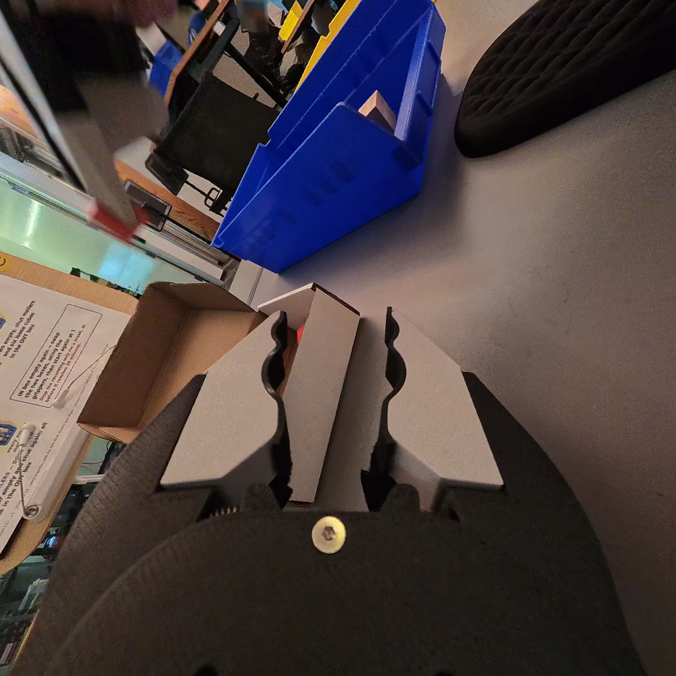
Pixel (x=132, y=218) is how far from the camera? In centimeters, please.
That's 18.3 centimeters.
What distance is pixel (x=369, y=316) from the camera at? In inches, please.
Around 9.5 inches.
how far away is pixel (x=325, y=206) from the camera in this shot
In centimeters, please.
29.1 centimeters from the camera.
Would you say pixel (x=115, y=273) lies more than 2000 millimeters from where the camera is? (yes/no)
yes
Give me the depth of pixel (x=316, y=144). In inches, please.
Depth: 8.8 inches.
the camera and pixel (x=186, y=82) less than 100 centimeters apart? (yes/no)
no
